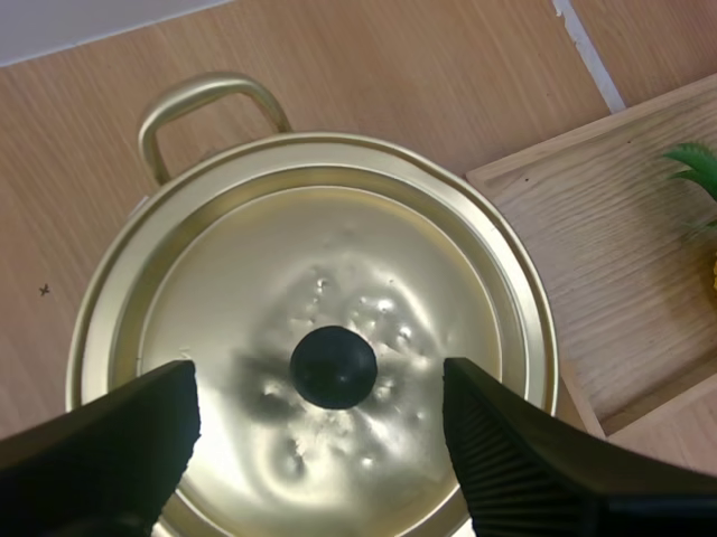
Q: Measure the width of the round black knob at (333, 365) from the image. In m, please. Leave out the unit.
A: 0.029
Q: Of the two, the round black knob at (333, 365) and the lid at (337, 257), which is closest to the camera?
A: round black knob
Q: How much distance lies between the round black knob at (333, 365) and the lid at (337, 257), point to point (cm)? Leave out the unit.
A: 4.3
